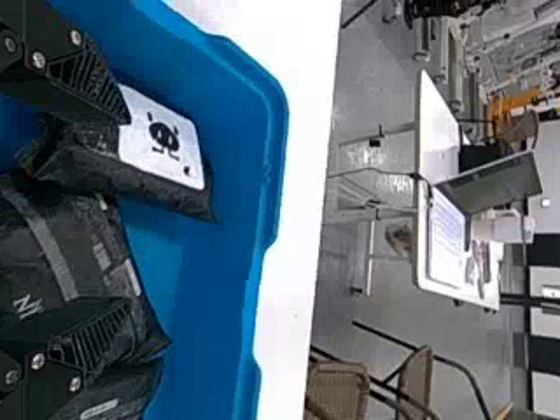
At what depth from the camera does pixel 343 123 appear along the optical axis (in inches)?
87.96

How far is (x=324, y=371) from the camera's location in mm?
1092

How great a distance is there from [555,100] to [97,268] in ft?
21.643

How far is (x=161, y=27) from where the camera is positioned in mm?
211

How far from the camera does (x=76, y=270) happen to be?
199mm

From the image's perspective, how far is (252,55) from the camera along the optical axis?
1.252ft

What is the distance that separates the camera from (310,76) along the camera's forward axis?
1.540 ft

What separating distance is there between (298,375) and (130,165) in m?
0.316

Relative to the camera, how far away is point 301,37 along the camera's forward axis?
1.494 ft

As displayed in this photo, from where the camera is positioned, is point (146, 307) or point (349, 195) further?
point (349, 195)

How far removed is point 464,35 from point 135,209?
16.571 ft

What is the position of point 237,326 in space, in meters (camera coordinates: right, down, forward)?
(-0.029, 0.078, 0.253)

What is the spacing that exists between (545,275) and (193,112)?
807.9cm

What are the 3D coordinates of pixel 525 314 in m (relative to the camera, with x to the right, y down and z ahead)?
(4.252, 1.809, 6.760)

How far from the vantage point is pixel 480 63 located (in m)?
4.771

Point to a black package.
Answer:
(51, 251)

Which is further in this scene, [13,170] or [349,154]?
[349,154]

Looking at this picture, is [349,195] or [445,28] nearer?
[349,195]
